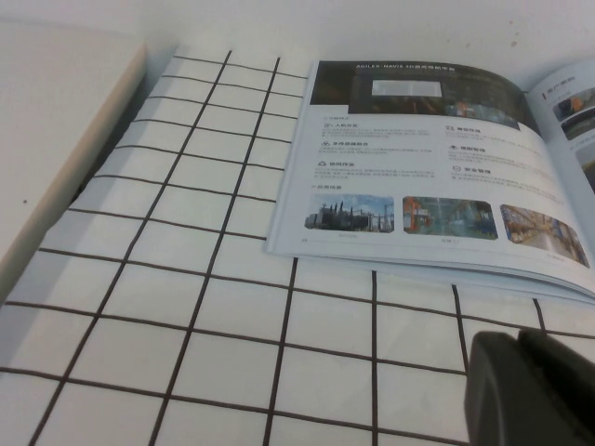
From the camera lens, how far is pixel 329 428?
0.256 meters

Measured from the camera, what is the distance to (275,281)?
32.0 cm

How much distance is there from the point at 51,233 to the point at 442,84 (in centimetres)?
35.0

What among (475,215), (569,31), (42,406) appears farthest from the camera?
(569,31)

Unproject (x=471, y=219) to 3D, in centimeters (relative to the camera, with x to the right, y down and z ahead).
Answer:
(11.2, -0.7, 35.7)

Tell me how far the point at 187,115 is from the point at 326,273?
19.5 centimetres

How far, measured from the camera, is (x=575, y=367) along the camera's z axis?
93 mm

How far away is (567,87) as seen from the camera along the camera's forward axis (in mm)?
503

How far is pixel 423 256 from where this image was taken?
0.331m

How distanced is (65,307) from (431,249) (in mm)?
207

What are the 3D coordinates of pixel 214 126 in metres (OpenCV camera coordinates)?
(-0.063, -0.081, 0.438)

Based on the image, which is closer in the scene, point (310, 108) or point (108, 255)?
point (108, 255)

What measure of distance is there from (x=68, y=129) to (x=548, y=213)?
1.120ft

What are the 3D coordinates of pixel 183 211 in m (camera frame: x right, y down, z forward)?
(-0.071, -0.012, 0.358)

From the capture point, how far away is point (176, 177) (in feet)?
1.259

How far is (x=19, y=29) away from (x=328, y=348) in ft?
1.451

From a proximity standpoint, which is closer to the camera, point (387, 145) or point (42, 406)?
point (42, 406)

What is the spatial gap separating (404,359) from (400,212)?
0.109m

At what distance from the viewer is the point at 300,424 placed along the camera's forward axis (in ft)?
0.840

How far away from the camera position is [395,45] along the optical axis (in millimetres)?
532

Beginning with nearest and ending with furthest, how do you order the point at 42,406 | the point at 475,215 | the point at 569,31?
the point at 42,406
the point at 475,215
the point at 569,31

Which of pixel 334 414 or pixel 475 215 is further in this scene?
pixel 475 215

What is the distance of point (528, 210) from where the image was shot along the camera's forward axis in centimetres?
37.0
